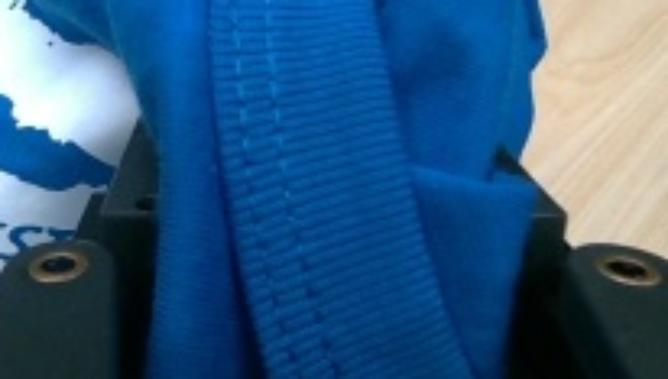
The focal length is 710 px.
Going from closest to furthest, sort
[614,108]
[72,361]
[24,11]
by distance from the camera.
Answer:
[72,361], [24,11], [614,108]

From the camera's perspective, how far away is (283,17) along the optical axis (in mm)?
68

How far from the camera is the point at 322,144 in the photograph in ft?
0.22

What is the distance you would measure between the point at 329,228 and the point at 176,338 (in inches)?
0.72

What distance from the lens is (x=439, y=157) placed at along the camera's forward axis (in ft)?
0.26

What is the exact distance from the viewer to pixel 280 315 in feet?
0.22

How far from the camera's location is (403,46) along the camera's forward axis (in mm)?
77

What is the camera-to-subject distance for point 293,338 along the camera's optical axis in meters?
0.07

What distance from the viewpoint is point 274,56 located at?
6.7 centimetres

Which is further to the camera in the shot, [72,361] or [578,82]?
[578,82]

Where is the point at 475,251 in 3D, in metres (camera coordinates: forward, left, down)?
(0.076, -0.014, 0.006)

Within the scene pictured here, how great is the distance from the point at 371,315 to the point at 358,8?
0.098 feet

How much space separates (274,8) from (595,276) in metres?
0.04

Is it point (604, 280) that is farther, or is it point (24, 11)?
point (24, 11)

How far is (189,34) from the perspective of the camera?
69mm

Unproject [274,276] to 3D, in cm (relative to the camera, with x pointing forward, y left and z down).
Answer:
(6.6, 0.6, 0.8)

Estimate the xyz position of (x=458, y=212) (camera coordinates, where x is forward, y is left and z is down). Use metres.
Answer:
(0.075, -0.013, 0.002)

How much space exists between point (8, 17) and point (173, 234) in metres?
0.06

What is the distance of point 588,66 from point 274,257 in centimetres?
32.5

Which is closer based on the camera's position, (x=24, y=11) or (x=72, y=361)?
(x=72, y=361)

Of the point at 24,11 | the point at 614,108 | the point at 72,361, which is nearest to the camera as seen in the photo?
the point at 72,361

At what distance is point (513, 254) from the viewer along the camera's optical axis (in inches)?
3.09
